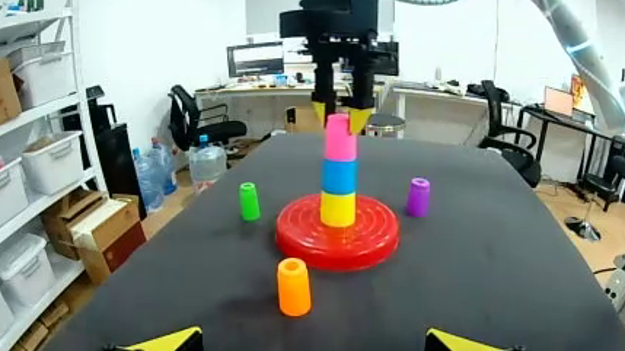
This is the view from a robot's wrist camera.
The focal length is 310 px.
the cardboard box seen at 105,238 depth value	1224 mm
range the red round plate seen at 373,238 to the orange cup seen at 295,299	137 mm
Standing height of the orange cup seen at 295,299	53 mm
